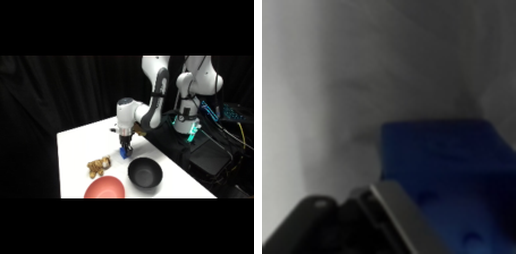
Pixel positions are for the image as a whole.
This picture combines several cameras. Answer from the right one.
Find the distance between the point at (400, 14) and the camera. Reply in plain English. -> From the lens, the point at (400, 14) is about 149 millimetres away.
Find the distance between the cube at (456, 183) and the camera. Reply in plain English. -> From the lens, the cube at (456, 183) is about 118 millimetres away.
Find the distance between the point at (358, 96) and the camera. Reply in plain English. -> From the lens, the point at (358, 96) is about 161 millimetres away.
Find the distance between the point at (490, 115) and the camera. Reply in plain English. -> From the lens, the point at (490, 115) is about 165 millimetres away.
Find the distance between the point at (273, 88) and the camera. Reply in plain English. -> From the lens, the point at (273, 88) is about 158 millimetres away.
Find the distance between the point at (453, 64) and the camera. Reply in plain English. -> From the lens, the point at (453, 64) is about 157 millimetres away.
